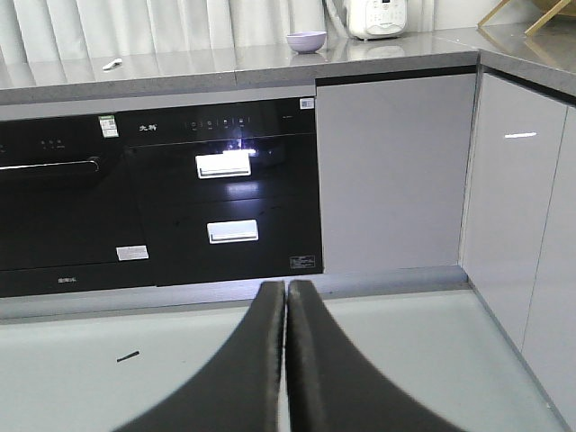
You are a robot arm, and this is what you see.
[request] How far is the bowl @ column 307, row 40 from me, looking through this camera? [cm]
[reply] 143 centimetres
[request] How distant is the bowl @ column 307, row 40 from point column 458, row 156? [cm]
[reply] 59 centimetres
[request] How far does the camera sit from point column 448, row 409? [cm]
[reply] 117 centimetres
[request] What's the distance to point column 450, row 384 from the camera position? [cm]
[reply] 124 centimetres
[request] Judging from the image, how far is point column 238, row 13 from point column 372, row 317? [cm]
[reply] 127 centimetres
